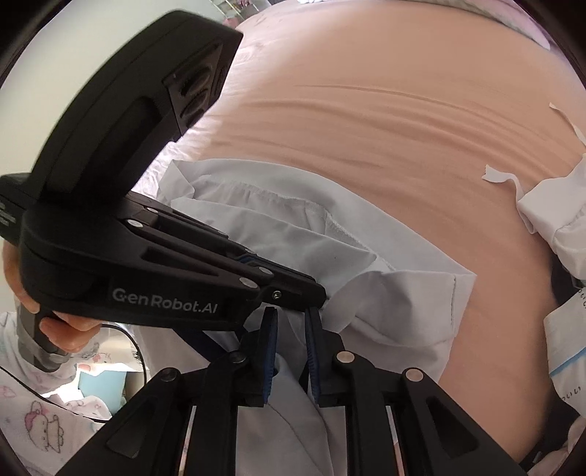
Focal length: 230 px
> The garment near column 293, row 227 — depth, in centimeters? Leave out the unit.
15.9
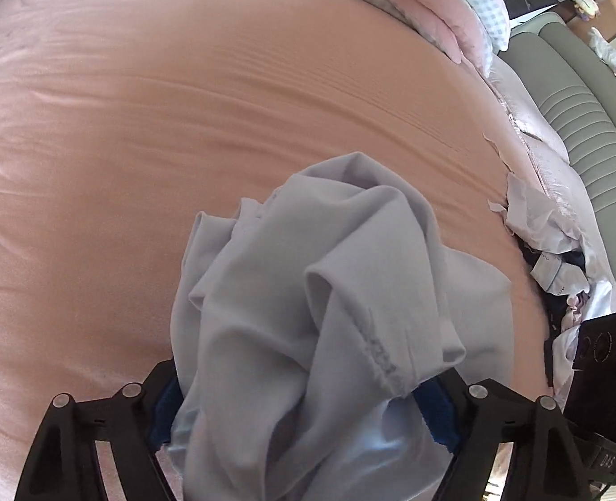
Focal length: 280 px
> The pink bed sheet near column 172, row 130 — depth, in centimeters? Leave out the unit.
14.9
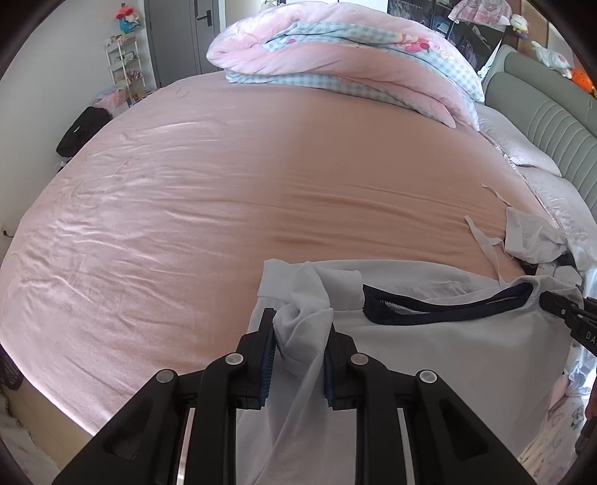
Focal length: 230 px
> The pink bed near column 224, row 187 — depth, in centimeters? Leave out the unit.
29.5
